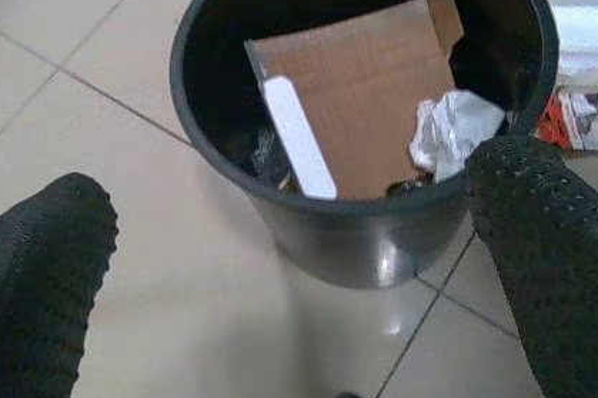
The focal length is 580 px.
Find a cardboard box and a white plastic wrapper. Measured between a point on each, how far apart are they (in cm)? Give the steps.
Cardboard box: pixel (360, 73), depth ≈ 48.5 cm
White plastic wrapper: pixel (455, 123), depth ≈ 44.1 cm
Offset across the image ≈ 7.8 cm
Depth offset = 48.5 − 44.1 = 4.4 cm
Total distance = √(offset across the image² + depth offset²) = √(7.8² + 4.4²) = 9.0 cm
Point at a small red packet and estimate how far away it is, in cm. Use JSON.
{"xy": [594, 123], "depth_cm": 60.3}
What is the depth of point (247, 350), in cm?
57.4
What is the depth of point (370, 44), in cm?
48.8
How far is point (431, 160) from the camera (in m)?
0.460
